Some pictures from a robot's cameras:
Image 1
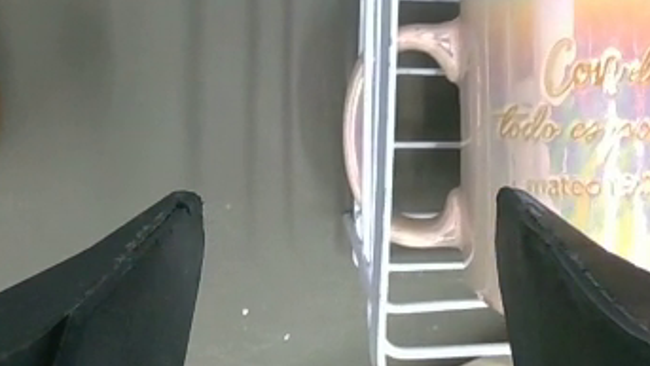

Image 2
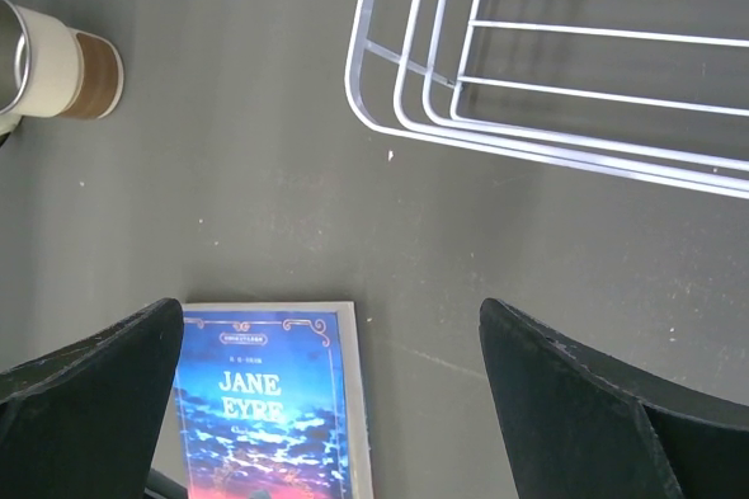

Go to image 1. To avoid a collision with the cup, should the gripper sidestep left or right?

Left

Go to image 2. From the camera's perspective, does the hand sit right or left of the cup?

Right

